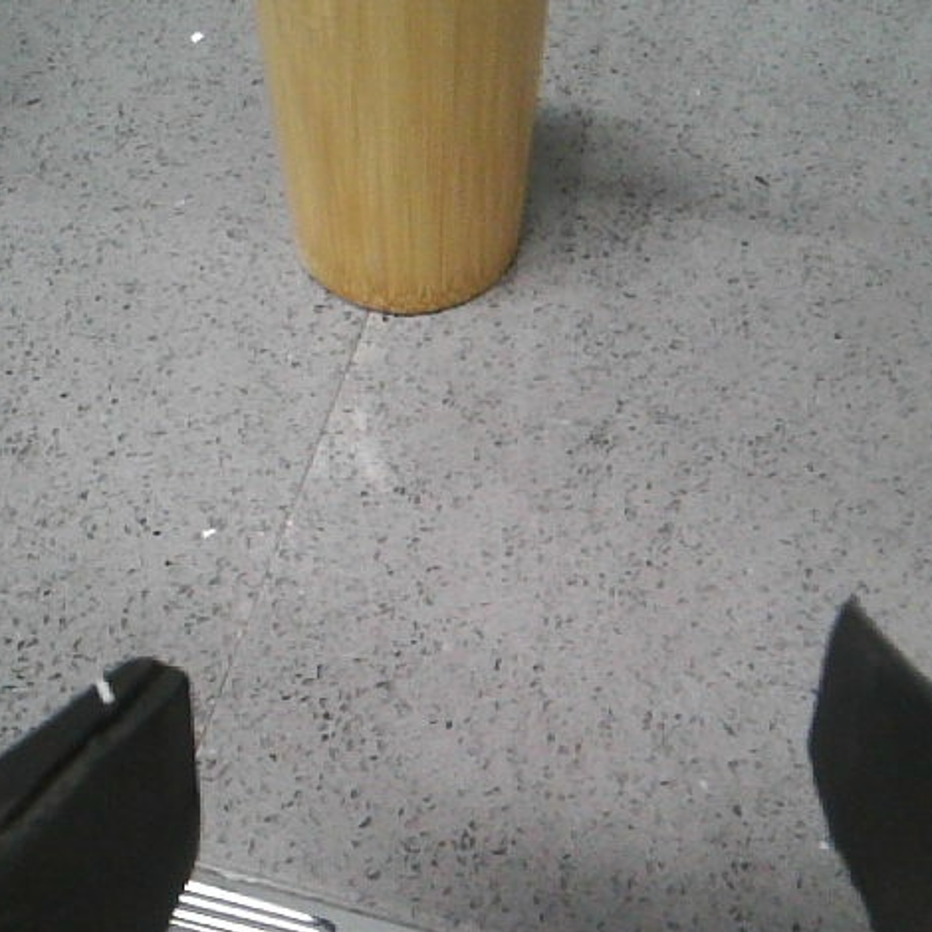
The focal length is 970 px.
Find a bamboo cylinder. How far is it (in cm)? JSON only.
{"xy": [403, 98], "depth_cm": 25.5}
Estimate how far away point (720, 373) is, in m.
0.318
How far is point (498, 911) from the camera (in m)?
0.233
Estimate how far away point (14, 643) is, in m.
0.263
